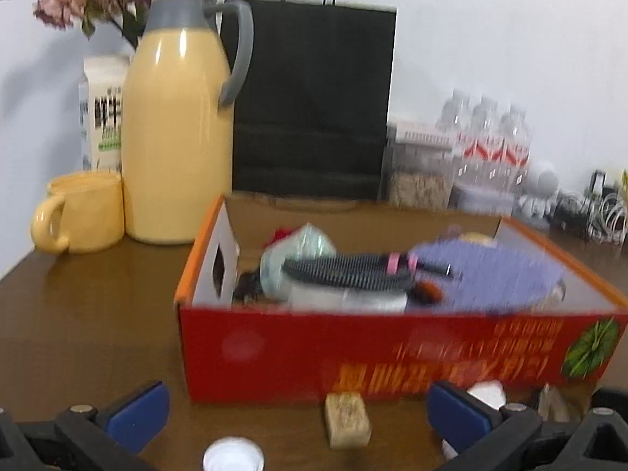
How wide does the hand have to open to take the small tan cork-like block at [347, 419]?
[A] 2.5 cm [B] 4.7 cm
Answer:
A
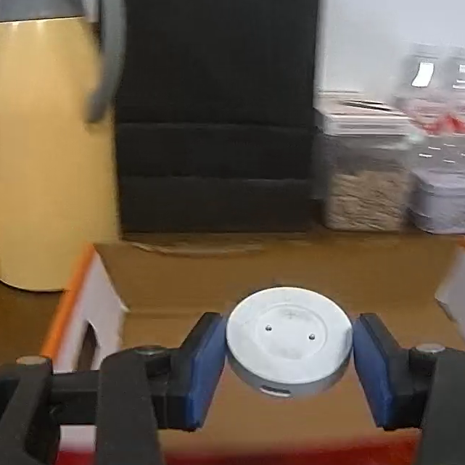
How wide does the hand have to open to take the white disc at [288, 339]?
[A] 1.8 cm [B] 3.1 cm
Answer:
B
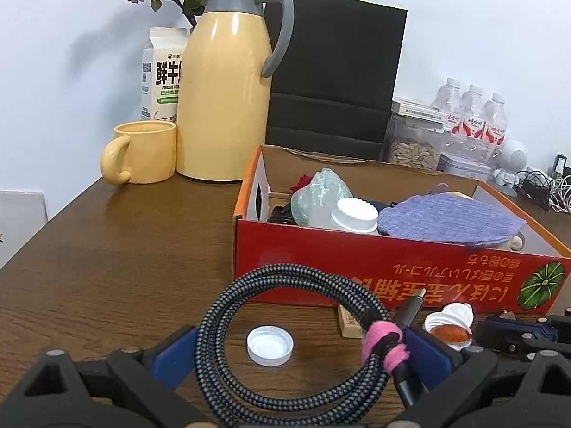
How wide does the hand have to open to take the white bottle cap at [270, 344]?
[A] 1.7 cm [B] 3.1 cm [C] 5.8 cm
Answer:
B
